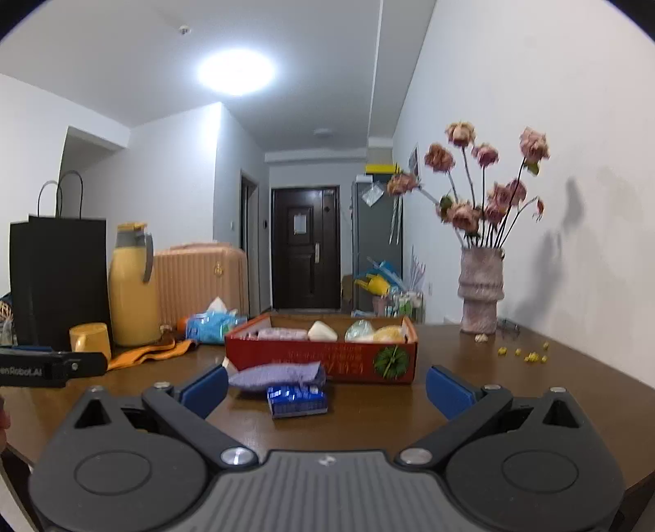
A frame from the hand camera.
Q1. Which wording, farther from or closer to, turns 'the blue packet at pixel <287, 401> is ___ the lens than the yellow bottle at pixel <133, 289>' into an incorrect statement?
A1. farther from

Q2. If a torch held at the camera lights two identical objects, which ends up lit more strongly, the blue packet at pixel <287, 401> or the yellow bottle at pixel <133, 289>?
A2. the blue packet

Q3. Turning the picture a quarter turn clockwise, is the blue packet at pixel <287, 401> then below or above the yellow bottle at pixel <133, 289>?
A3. below

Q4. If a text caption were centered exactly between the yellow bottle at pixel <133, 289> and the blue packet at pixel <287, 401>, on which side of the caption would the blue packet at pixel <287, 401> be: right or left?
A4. right

